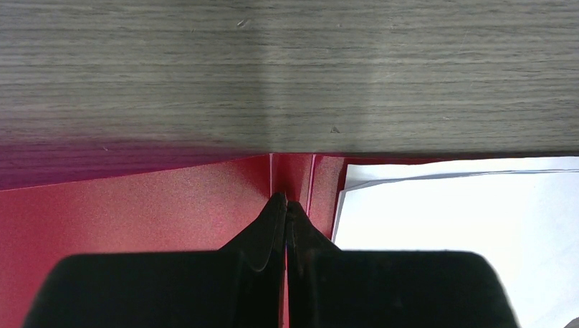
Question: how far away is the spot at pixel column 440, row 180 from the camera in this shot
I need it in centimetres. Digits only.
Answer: 14.5

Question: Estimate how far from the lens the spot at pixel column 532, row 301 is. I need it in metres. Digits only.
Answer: 0.221

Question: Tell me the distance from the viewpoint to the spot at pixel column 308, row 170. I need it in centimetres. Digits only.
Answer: 13.9

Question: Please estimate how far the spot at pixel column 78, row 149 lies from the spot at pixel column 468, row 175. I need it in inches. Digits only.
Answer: 6.8

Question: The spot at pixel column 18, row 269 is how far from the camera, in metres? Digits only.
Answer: 0.159

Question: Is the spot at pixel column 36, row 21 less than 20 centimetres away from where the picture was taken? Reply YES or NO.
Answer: YES

